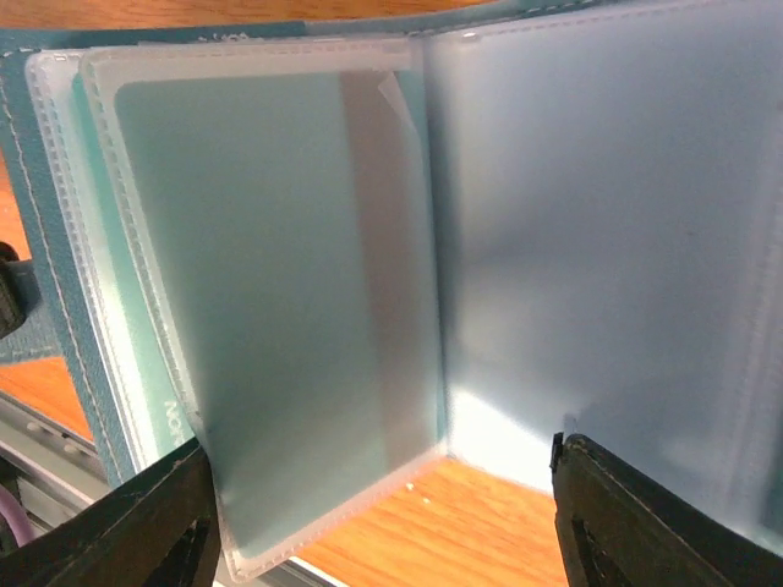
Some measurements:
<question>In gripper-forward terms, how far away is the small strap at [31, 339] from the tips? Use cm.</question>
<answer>1.1 cm</answer>
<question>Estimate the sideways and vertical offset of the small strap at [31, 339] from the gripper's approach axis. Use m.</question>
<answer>0.073 m to the left / 0.021 m up</answer>
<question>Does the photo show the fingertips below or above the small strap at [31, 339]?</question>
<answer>below</answer>
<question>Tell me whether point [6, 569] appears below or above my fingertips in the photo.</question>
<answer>below</answer>
